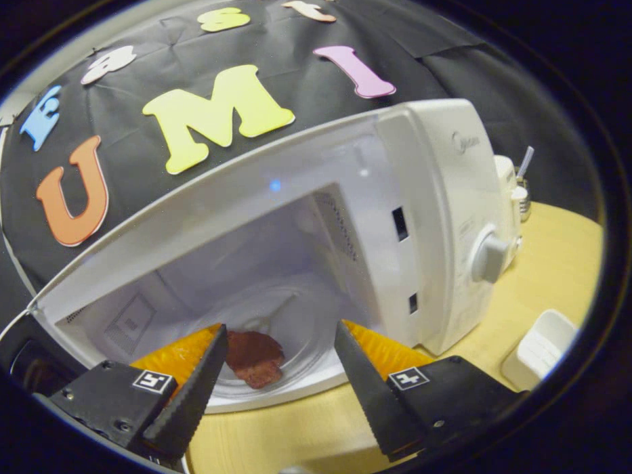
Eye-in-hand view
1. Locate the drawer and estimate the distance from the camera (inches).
I don't see any drawer in this image.
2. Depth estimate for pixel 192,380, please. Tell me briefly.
Pixel 192,380 has a depth from the camera of 2.4 inches.
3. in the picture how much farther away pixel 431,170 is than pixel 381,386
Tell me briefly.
Pixel 431,170 sits deeper in the scene than pixel 381,386, by 1.2 inches.
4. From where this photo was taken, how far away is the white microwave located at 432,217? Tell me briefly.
The white microwave located at 432,217 is at a depth of 4.5 inches.
